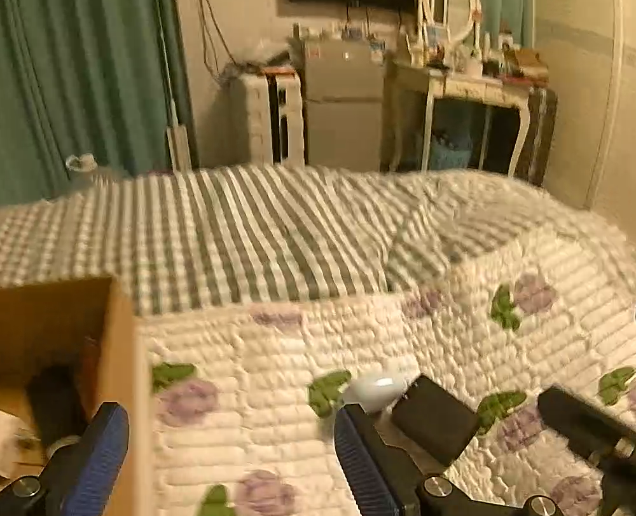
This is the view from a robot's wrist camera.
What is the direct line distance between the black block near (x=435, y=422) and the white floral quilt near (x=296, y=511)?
12.0 cm.
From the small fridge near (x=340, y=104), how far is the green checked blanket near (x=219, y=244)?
158.2 cm.
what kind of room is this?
It looks like a bedroom, seen from over the bed.
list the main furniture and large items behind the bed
curtains, suitcase, small fridge, dressing table with mirror
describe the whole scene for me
The view looks across a bed with a floral quilt and a checked blanket, with an open cardboard box on the left and a dark block beside a pale rounded object near the gripper. Behind the bed are green curtains, a pale suitcase, a small fridge and a dressing table with a mirror. Dark gripper fingers show along the bottom edge.
